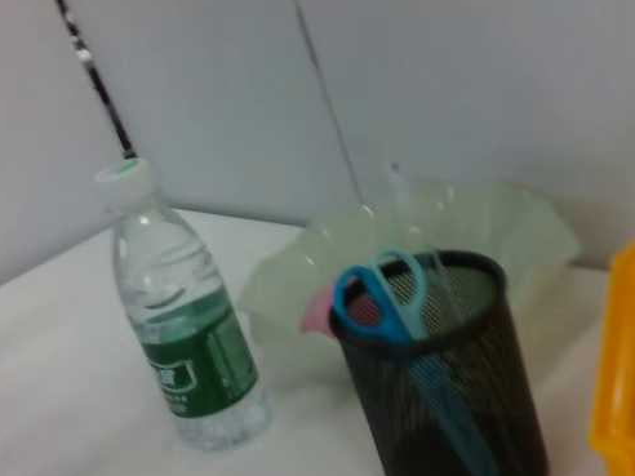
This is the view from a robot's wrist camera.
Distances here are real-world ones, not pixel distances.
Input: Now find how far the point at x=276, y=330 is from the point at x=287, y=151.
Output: About 0.286 meters apart.
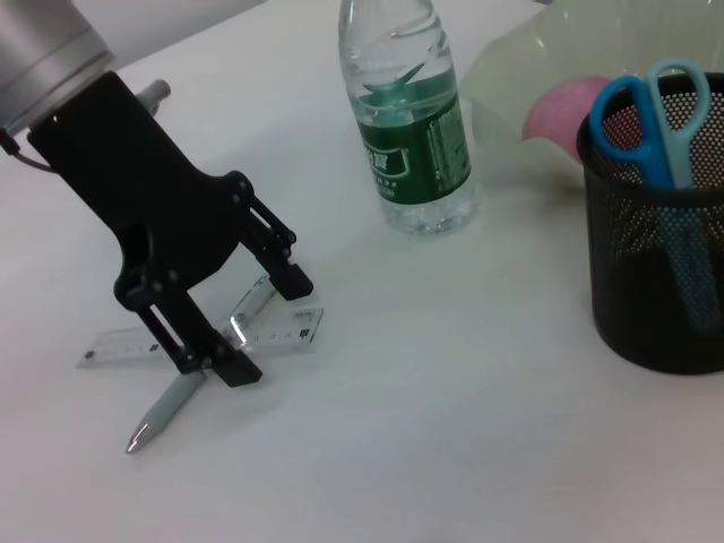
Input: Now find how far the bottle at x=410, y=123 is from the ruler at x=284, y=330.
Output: About 0.135 meters apart.
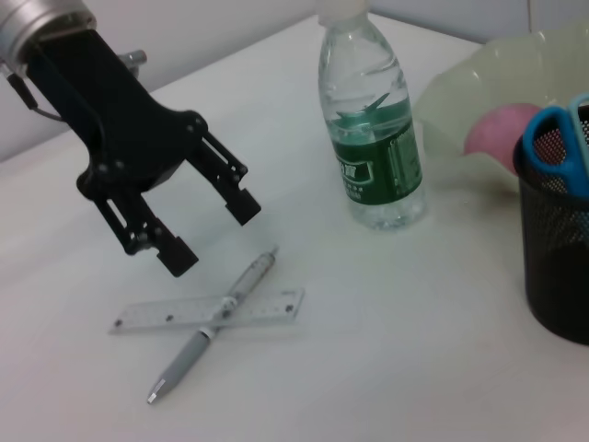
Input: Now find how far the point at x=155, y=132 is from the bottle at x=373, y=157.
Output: About 0.146 meters apart.
